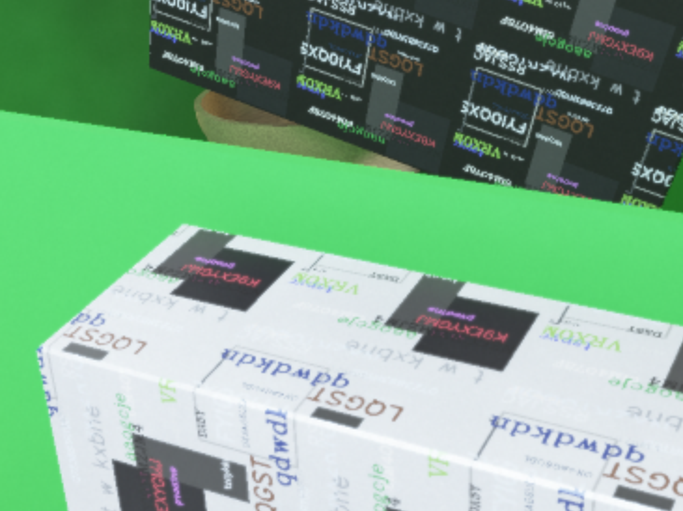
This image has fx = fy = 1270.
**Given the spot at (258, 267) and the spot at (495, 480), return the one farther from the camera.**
the spot at (258, 267)

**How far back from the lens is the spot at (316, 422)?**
25 centimeters

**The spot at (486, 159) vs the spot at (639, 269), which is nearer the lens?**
the spot at (639, 269)

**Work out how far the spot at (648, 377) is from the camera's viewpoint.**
26 centimeters

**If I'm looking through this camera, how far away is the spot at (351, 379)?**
26 centimeters

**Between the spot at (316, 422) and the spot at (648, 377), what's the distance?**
7 centimeters

